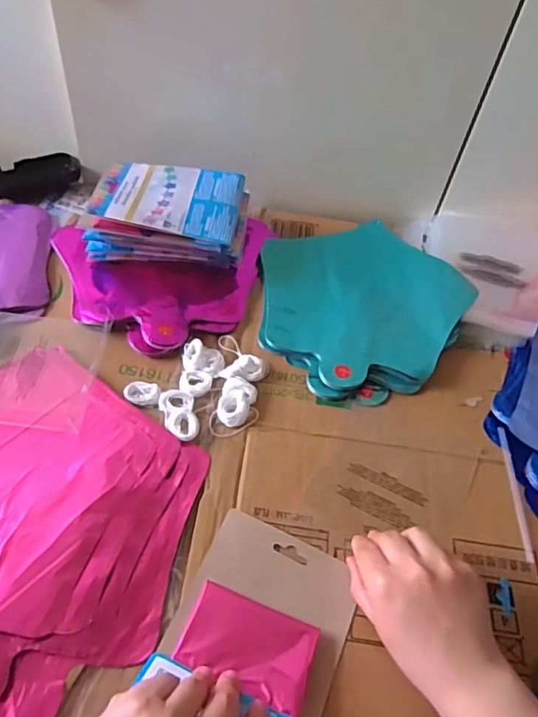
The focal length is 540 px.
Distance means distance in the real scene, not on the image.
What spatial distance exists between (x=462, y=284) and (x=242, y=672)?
45.4 cm

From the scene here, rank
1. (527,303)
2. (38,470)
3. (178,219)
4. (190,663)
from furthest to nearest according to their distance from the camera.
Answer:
(527,303), (178,219), (38,470), (190,663)

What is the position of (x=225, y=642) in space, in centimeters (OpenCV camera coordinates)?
(-3.1, 19.5, 37.2)

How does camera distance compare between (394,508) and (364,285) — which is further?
(364,285)

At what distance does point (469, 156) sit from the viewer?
647mm

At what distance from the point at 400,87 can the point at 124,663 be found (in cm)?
68.1

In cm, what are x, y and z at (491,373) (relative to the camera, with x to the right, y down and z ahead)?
(22.5, 1.6, 56.4)

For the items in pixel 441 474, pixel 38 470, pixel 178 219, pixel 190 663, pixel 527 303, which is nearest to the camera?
pixel 190 663

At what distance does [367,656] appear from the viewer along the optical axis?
384 millimetres

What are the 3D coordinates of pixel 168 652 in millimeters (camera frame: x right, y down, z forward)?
(-69, 200, 367)

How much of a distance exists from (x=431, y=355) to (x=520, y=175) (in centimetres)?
26.8

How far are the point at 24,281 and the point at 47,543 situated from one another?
29.7 centimetres

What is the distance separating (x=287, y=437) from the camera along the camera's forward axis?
481 millimetres

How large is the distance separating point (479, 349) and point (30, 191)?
571 mm

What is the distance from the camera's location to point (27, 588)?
1.197 feet

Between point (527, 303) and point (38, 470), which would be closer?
point (38, 470)

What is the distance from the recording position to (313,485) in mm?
457

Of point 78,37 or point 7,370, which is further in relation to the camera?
point 78,37

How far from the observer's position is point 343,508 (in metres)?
0.448

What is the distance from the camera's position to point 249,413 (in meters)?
0.490

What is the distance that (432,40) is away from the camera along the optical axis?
644 mm

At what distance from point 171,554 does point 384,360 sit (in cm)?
26.5

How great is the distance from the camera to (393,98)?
0.693 metres
